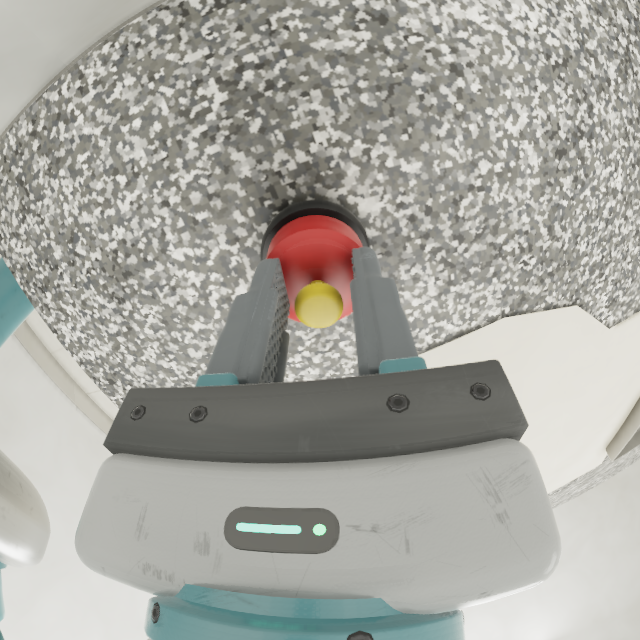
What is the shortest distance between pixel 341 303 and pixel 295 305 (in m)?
0.020

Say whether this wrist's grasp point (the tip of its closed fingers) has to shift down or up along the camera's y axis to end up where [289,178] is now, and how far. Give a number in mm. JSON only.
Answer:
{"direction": "up", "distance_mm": 58}

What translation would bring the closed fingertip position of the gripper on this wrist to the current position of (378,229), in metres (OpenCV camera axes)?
(0.036, -0.034, 0.032)

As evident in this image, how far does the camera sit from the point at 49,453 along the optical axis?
101.5 cm

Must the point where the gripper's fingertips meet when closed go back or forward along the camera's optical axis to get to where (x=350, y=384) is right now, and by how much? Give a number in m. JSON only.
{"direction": "back", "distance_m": 0.086}

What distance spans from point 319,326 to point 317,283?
0.020 metres

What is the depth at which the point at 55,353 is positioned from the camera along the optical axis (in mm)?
1194

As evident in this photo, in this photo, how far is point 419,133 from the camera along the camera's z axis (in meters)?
0.149

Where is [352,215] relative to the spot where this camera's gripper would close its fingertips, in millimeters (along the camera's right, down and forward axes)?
(19, -38, 19)

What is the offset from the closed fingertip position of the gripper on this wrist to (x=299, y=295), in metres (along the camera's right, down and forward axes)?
(-0.009, 0.010, -0.016)

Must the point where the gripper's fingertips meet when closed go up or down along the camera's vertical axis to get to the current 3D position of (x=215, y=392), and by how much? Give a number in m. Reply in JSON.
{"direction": "down", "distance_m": 0.037}

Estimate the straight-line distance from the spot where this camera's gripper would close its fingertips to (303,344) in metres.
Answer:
0.091

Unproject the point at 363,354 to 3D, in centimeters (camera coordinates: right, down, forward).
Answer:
(1.2, 1.0, 8.8)

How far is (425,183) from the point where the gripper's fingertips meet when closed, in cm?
8.7

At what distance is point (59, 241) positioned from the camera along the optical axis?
0.171 meters

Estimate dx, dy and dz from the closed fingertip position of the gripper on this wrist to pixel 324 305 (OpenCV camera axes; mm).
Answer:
(2, 14, -15)

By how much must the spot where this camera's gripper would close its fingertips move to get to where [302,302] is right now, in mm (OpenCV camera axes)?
(-7, 13, -16)

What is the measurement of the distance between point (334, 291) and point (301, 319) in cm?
2.0

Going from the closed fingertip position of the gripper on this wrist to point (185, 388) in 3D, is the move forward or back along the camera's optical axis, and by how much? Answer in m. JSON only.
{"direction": "back", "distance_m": 0.080}

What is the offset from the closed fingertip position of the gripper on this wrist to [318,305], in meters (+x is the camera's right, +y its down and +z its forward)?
(0.000, 0.014, -0.015)
